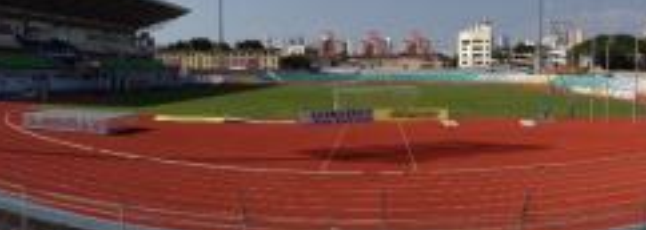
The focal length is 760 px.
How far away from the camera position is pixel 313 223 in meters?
17.4

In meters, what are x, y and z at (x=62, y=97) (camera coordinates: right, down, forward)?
(-23.08, -1.50, 73.04)

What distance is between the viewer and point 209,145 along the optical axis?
34.9m

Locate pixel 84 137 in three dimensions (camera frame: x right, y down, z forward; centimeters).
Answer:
(-1098, 110, 3770)

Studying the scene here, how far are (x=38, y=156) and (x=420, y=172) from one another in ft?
48.3

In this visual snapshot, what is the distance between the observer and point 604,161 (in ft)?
90.0

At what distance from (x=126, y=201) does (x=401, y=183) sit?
792 cm

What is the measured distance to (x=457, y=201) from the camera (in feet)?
66.1

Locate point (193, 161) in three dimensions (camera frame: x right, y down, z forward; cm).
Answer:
(-470, 176, 2945)

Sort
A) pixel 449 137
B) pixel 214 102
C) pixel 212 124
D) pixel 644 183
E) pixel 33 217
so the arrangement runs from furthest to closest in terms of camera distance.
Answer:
1. pixel 214 102
2. pixel 212 124
3. pixel 449 137
4. pixel 644 183
5. pixel 33 217

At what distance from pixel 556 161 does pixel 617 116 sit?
83.4 feet

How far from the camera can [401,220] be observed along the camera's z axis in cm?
1785

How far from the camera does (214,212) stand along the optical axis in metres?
19.4

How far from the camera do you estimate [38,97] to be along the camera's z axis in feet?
232

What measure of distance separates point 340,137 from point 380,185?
50.5 feet

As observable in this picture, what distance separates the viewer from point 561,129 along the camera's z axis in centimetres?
4096

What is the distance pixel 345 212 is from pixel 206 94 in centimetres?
6158

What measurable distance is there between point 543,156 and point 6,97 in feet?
174

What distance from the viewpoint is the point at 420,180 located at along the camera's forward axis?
24.0 meters

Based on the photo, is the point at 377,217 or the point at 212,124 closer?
the point at 377,217

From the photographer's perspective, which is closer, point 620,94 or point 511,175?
point 511,175

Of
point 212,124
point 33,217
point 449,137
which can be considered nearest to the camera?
point 33,217

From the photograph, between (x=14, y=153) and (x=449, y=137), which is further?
(x=449, y=137)
